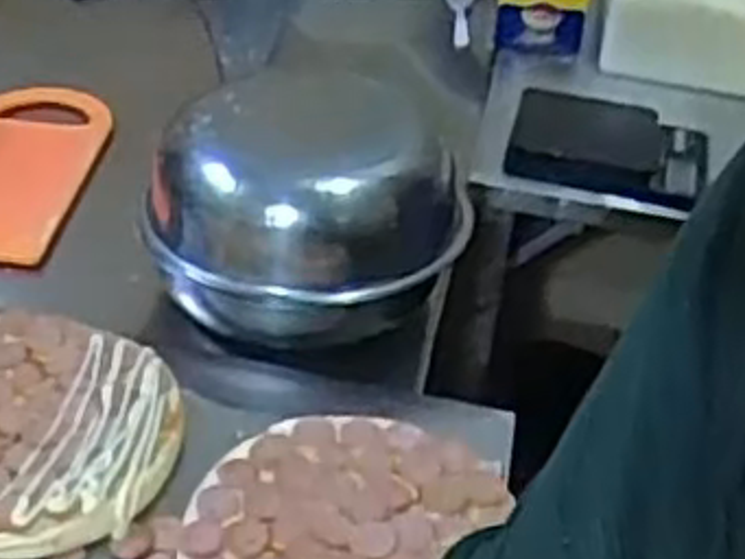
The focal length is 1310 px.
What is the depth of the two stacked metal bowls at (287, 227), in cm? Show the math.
Edges: (144, 208), (473, 208)
Actual size ≈ 26.5 cm
Apparent size = 473 - 144 = 329 px
Distance from the camera = focal length * actual size / apparent size = 1310 * 26.5 / 329 = 105.5 cm
